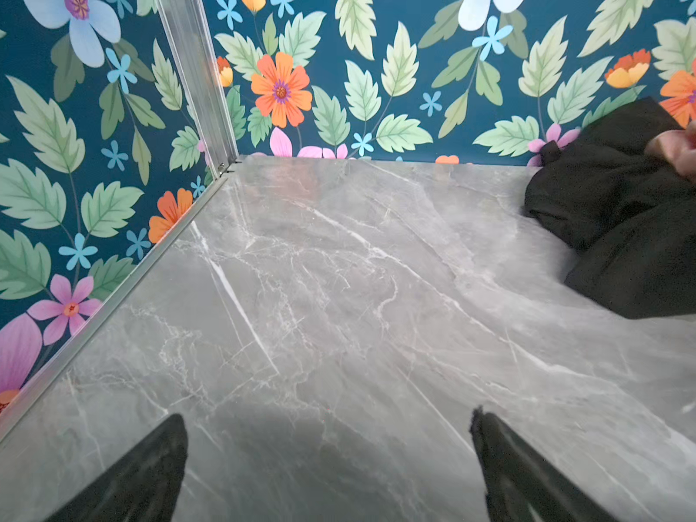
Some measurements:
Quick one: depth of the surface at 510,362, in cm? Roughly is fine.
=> 20cm.
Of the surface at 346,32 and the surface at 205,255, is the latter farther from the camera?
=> Nope.
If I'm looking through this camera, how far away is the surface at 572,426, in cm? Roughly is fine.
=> 17cm.
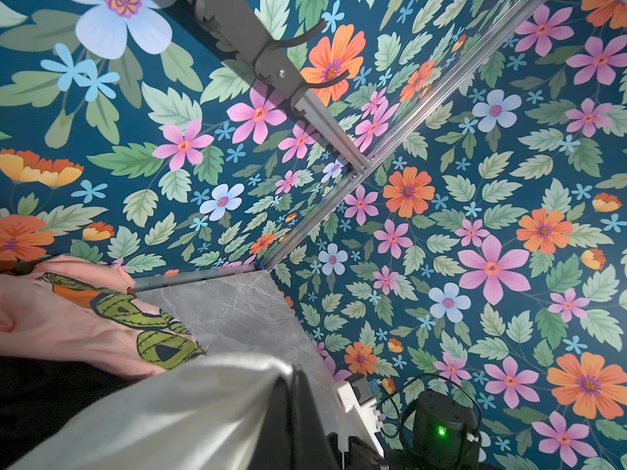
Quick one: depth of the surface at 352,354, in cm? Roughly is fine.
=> 74cm.
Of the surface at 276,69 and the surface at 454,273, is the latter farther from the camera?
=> Yep.
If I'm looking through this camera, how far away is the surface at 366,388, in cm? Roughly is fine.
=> 37cm.
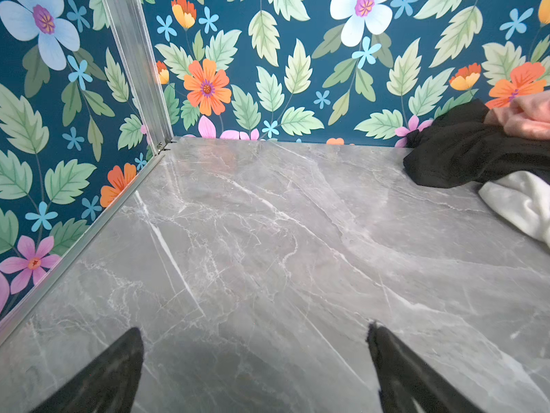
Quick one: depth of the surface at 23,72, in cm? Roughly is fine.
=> 23cm.
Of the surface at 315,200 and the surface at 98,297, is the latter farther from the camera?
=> Nope.
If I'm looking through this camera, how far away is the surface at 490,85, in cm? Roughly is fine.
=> 38cm.
